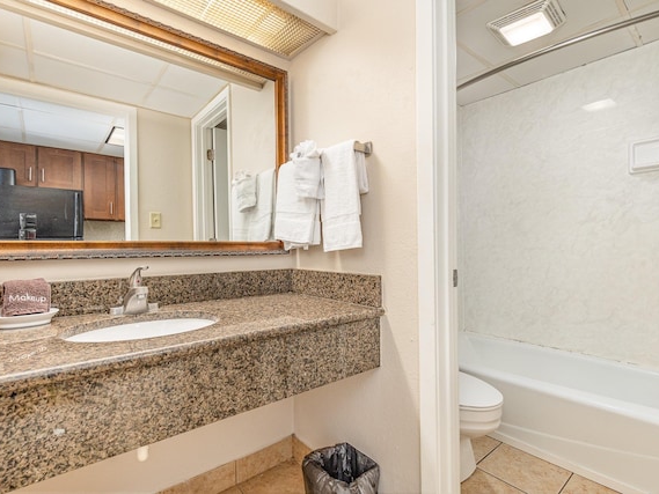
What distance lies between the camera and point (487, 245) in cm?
251

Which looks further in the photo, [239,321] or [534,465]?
[534,465]

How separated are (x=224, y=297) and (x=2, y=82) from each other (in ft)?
3.32

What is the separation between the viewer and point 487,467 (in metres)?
1.62

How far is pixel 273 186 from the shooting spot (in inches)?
62.4

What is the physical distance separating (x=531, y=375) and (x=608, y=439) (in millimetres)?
718

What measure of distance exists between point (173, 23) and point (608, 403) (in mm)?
2466

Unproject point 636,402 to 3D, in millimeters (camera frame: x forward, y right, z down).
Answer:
(1827, 1631, 826)

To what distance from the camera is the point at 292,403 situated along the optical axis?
164 cm

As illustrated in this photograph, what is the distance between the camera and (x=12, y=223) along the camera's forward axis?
3.29 feet

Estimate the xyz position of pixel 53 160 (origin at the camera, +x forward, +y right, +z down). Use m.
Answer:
(1.08, -0.93, -0.29)

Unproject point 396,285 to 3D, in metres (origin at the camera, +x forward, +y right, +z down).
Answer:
(1.17, 0.23, 0.13)

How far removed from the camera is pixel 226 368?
2.71 ft

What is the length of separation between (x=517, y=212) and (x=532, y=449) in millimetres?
1440

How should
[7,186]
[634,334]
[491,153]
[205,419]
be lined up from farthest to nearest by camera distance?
[491,153], [634,334], [7,186], [205,419]

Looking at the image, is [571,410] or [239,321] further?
[571,410]

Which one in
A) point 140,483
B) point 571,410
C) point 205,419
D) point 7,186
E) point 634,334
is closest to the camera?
point 205,419

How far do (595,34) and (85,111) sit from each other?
7.42ft

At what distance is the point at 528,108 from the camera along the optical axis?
227 cm

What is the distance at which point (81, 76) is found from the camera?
115cm

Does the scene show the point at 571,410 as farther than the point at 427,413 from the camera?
Yes

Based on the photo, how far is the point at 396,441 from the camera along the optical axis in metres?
1.18

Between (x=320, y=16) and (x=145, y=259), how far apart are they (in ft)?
3.91
